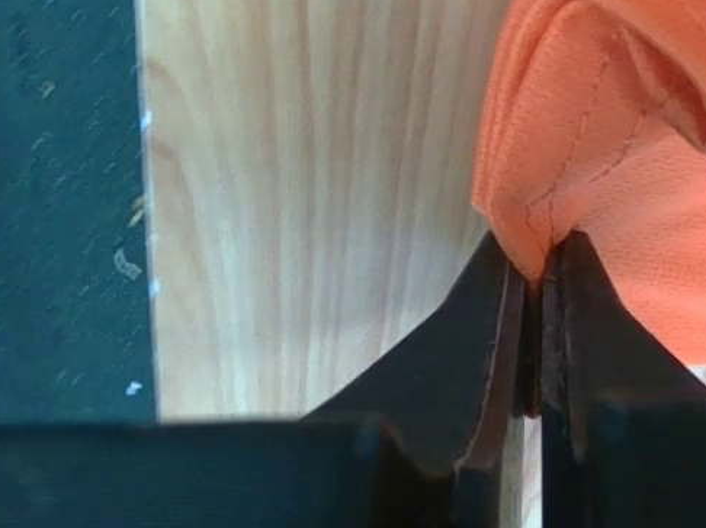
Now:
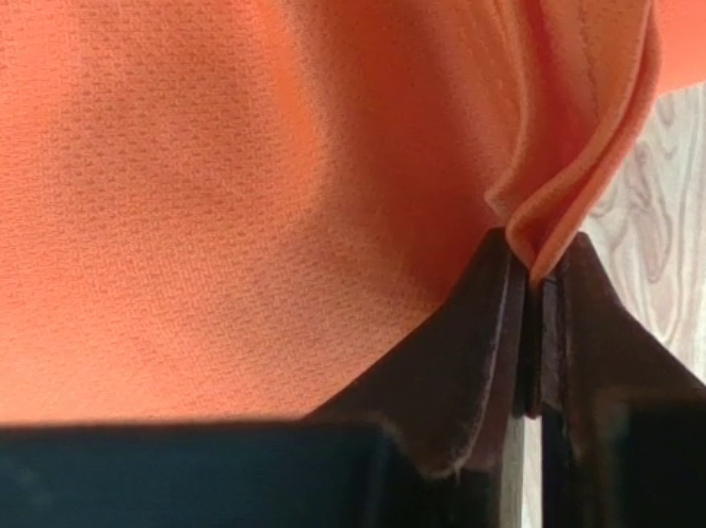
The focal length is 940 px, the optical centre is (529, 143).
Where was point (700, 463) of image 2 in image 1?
on the gripper
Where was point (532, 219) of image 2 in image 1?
moved
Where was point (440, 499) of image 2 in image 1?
on the gripper
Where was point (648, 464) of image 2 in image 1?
on the gripper
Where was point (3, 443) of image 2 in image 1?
on the gripper
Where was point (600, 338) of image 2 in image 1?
on the gripper
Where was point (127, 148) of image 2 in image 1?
out of view
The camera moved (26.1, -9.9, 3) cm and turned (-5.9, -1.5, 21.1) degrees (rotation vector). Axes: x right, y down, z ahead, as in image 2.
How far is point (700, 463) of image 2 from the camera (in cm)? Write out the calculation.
Same point in image 1: it moves with the camera, so can't triangulate
Depth by eye ≈ 3.3 cm
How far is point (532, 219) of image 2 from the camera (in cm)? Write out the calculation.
Same point in image 1: it moved, so can't triangulate
Depth by eye ≈ 13.1 cm
